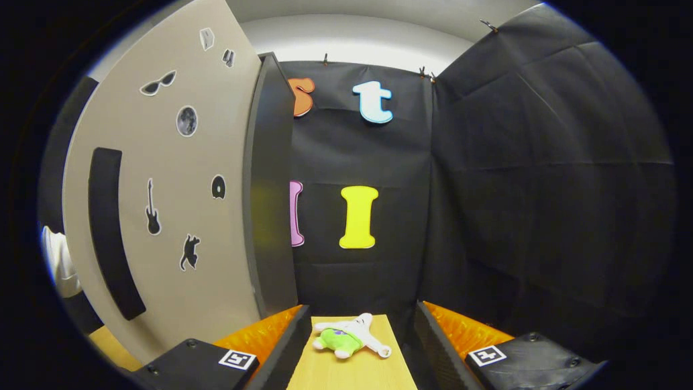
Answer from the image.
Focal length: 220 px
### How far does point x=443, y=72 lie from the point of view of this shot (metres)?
about 0.762m

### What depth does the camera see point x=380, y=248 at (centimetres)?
about 84.6cm

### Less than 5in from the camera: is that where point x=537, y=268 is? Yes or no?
no

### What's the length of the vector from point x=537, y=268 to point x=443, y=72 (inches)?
about 36.9in

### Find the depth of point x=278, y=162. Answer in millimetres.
about 523mm

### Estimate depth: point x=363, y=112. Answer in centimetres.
about 83.3cm

